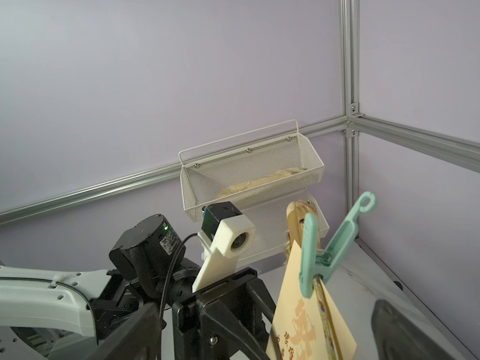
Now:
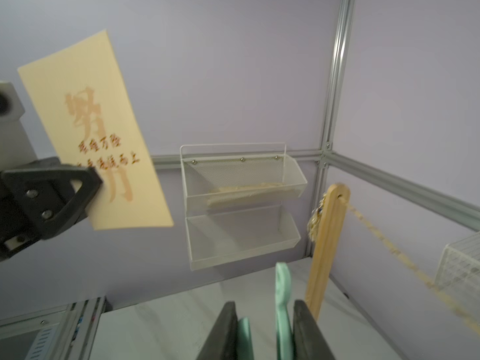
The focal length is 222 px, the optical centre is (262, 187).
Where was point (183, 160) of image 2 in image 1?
[185, 167]
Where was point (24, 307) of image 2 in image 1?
hidden
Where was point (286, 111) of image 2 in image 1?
[291, 80]
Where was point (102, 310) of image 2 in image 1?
hidden
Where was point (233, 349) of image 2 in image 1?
on the gripper
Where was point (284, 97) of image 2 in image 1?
[285, 63]
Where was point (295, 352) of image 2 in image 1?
on the gripper
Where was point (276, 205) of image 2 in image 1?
[300, 191]
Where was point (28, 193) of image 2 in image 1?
moved
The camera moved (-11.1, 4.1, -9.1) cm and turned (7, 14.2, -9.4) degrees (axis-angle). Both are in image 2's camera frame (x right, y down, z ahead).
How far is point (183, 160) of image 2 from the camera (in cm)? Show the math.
Match in image 1: (185, 167)
Lens distortion: small
With the camera's turn undone = (185, 167) rotated by (-7, -14.2, 9.4) degrees = (120, 175)
Disparity in x = 120 - 183 = -63 px
Pixels from centre = 120 - 262 = -142 px
Depth = (focal length * move right - pixels from centre * move ahead) / disparity = (222 * (-11.1) - (-142) * (-9.1)) / (-63) = (-2464.2 - 1292.2) / (-63) = -3756.4 / (-63) = 59.6 cm
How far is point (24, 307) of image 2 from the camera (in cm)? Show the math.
Match in image 1: hidden, so can't triangulate
Depth by eye: about 60.0 cm
